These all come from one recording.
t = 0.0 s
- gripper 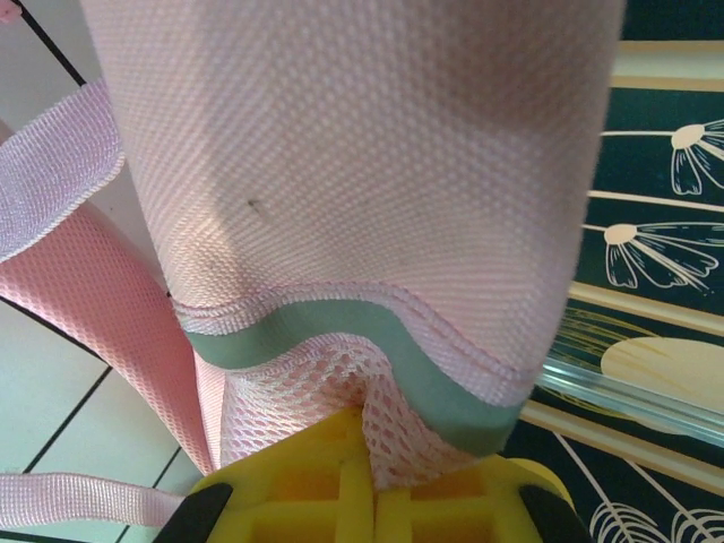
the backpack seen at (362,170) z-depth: 5.6 cm
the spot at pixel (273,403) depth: 8.3 cm
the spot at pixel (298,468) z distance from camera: 6.6 cm
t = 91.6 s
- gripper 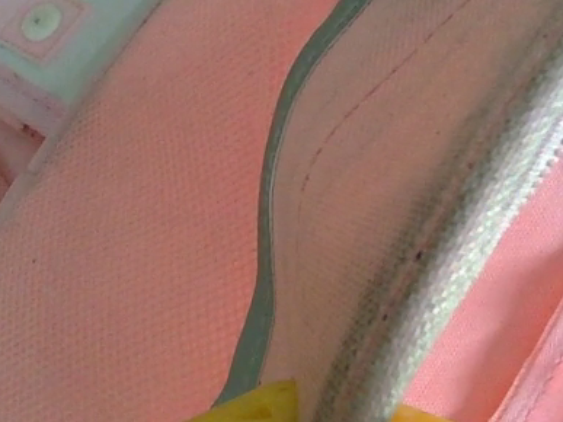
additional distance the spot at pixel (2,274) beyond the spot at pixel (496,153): 8.9 cm
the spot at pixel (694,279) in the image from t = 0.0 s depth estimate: 53.8 cm
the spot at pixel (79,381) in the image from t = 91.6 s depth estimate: 14.4 cm
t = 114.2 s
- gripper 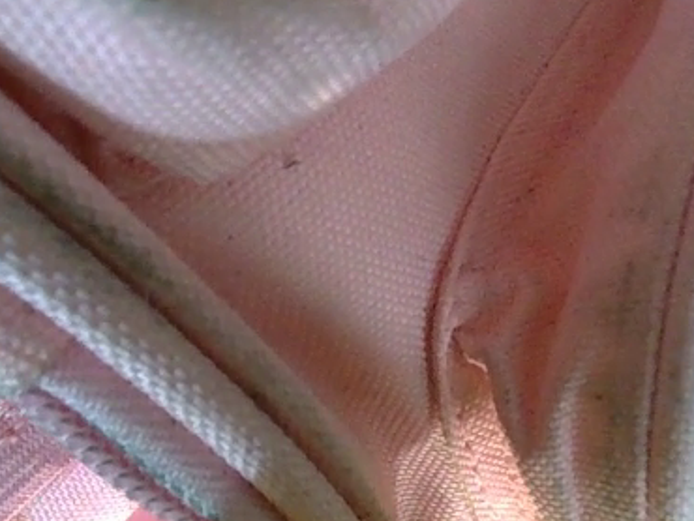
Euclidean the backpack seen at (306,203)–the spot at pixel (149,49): 3.4 cm
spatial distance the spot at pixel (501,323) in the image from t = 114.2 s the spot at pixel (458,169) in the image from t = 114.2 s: 2.5 cm
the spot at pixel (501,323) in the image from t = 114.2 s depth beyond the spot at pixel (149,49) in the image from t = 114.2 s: 4.4 cm
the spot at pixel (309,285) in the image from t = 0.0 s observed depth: 6.9 cm
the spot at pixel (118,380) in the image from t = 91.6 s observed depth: 14.3 cm
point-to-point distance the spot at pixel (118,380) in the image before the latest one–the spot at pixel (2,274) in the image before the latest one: 4.3 cm
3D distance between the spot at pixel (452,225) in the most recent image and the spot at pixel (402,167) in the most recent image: 1.4 cm
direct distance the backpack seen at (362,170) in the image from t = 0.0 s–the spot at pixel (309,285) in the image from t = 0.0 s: 2.1 cm
